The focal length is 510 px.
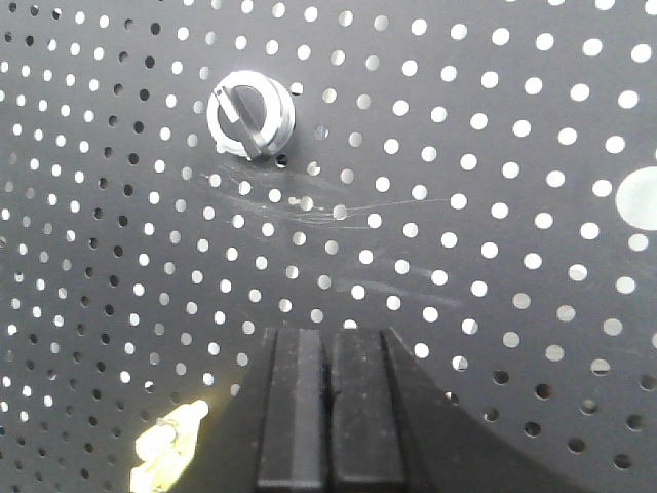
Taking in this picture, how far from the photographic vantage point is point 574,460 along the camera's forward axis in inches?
7.98

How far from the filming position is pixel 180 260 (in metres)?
0.258

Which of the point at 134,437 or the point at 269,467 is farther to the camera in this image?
the point at 134,437

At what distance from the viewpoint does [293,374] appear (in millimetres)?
93

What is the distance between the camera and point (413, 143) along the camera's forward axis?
0.708 feet

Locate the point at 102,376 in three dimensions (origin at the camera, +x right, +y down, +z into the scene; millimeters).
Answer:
(-124, 80, 280)

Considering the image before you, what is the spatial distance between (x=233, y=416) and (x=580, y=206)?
16.5 centimetres

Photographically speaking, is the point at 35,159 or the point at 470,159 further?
the point at 35,159

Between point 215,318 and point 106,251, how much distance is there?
73 millimetres

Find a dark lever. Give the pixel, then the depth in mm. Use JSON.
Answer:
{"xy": [249, 114], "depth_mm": 228}

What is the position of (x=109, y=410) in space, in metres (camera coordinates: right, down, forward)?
(-0.120, 0.098, 0.281)

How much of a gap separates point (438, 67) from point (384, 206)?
0.062m

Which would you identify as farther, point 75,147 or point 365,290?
point 75,147

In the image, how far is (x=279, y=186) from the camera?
0.782ft

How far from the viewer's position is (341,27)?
22.4 cm

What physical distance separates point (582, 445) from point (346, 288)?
0.369 ft

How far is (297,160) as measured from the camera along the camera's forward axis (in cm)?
23.5

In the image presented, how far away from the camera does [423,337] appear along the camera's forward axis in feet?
0.721
